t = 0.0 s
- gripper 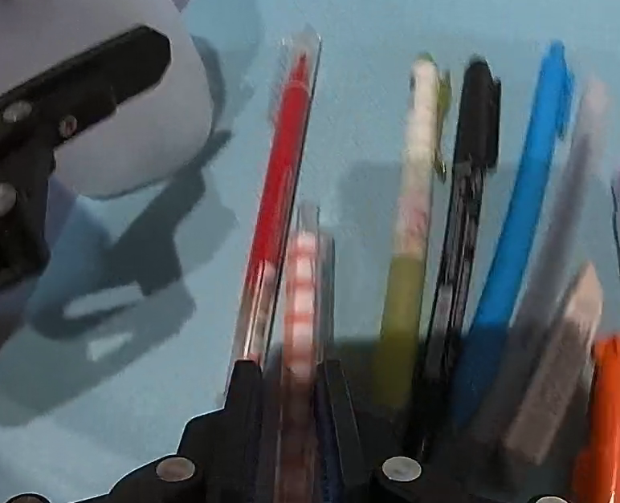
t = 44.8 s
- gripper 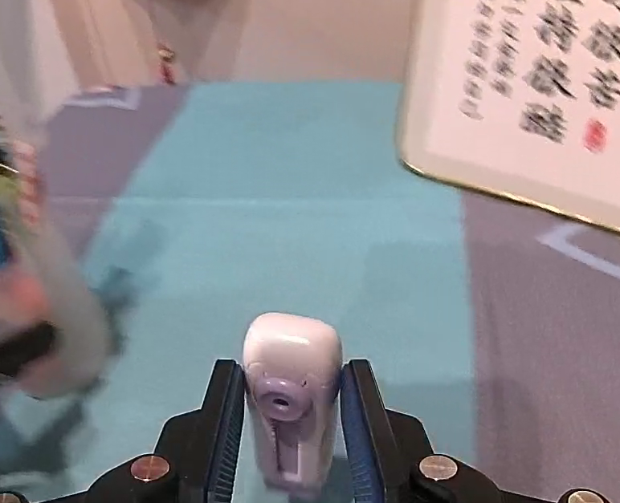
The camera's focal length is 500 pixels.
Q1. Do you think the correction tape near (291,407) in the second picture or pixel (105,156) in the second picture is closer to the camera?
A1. the correction tape near (291,407) in the second picture

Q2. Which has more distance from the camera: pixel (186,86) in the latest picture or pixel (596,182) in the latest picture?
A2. pixel (186,86) in the latest picture

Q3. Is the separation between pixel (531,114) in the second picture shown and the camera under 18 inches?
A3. yes

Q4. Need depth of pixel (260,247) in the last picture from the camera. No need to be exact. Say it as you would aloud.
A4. twelve inches

